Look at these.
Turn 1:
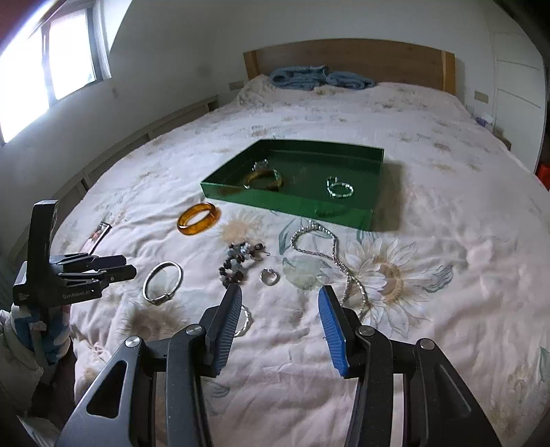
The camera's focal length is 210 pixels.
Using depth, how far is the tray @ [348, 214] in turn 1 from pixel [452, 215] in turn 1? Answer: Approx. 7.0 inches
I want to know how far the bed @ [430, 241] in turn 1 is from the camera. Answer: Approx. 8.8 inches
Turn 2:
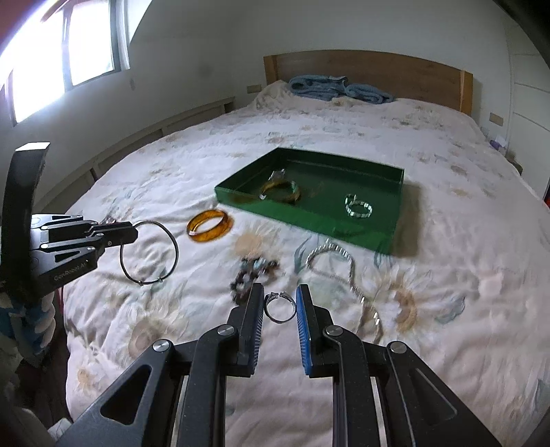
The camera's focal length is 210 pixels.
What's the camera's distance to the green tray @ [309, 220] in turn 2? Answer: Approx. 11.2 inches
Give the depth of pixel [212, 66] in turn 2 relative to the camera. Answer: Approx. 59.1 inches
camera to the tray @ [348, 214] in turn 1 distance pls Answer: Approx. 10.3 inches
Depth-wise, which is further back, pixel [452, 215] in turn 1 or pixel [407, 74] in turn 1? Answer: Pixel [407, 74] in turn 1
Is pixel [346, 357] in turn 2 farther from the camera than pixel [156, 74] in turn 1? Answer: No
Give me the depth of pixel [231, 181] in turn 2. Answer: Approx. 15.4 inches
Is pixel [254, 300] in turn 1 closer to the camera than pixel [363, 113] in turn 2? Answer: Yes
